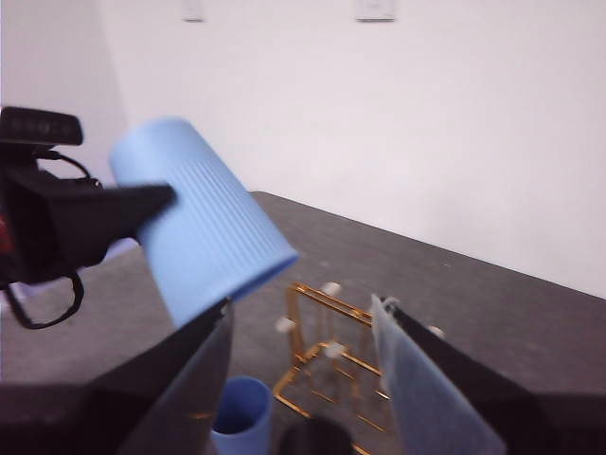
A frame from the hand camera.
| sensor-to-blue cup at (213, 246) distance | 28.0 cm |
| the blue cup at (213, 246) offset from gripper (L/R) | Left by 6.3 cm |
